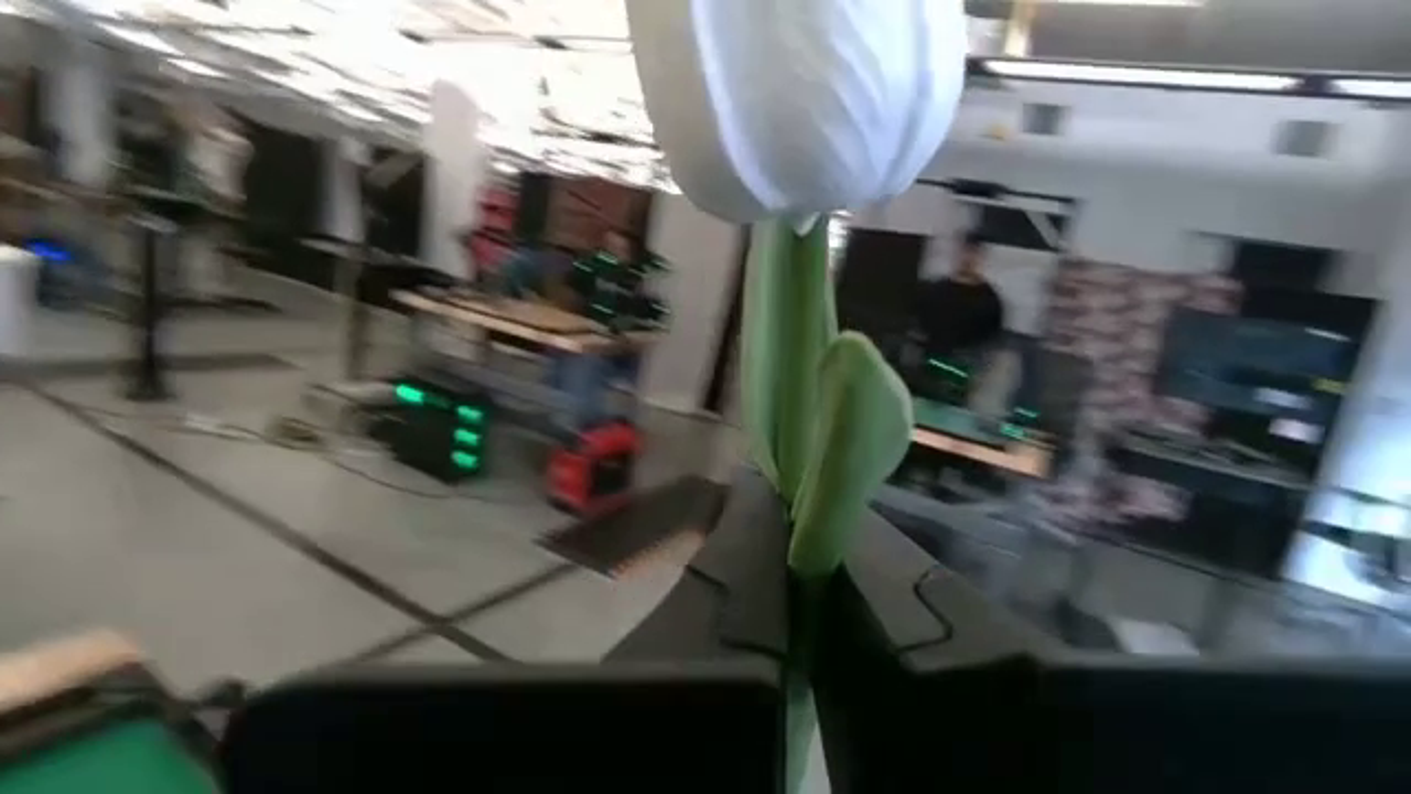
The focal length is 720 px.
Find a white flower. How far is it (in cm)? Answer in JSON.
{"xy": [801, 89], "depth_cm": 8.0}
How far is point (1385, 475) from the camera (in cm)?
341.5
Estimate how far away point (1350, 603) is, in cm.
351.7
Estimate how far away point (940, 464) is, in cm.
298.5
